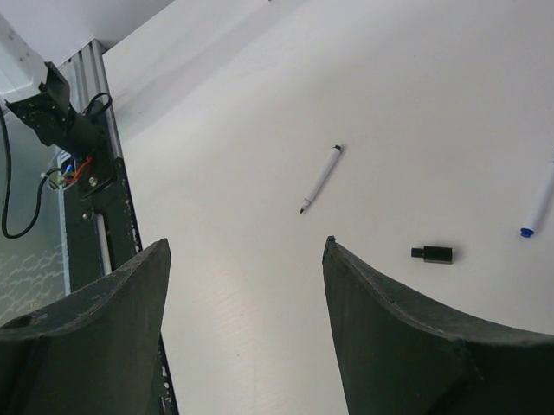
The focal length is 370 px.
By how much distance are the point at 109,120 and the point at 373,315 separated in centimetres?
63.4

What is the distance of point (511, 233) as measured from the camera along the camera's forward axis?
331 millimetres

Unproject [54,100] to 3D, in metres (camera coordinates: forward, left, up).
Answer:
(0.490, 0.305, 0.147)

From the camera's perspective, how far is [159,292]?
0.13 m

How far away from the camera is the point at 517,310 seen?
0.31 metres

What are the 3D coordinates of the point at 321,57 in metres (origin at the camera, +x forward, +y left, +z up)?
(0.499, -0.058, 0.199)

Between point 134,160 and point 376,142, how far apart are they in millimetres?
358

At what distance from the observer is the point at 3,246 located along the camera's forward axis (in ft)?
1.94

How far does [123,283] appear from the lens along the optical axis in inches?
3.77

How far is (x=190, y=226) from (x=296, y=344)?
197 millimetres

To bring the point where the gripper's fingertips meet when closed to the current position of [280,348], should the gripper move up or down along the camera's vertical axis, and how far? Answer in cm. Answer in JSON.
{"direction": "down", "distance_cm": 12.0}

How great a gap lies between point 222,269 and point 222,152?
0.16m

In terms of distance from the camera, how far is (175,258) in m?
0.45

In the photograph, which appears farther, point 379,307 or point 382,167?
point 382,167

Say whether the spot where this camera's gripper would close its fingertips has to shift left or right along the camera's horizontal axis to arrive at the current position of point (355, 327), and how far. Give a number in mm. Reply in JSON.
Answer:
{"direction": "right", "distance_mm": 34}

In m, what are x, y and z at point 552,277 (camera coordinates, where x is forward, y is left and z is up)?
(0.308, -0.217, -0.055)

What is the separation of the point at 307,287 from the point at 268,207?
10.6cm

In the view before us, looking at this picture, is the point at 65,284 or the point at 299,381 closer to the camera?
the point at 299,381

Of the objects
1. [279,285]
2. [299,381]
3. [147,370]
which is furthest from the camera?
[279,285]

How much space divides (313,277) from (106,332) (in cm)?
31.2

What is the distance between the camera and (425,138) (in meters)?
0.40

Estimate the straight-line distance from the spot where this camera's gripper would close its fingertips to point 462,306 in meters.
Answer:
0.25

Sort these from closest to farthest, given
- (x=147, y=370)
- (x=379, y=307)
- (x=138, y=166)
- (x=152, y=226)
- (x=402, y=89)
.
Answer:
(x=379, y=307) → (x=147, y=370) → (x=402, y=89) → (x=152, y=226) → (x=138, y=166)

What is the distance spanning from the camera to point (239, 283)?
407 millimetres

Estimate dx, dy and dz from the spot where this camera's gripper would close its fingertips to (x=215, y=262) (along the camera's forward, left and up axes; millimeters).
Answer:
(280, 60, -47)

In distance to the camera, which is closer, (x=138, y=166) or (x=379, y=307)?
(x=379, y=307)

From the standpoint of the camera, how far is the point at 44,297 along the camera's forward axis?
0.51m
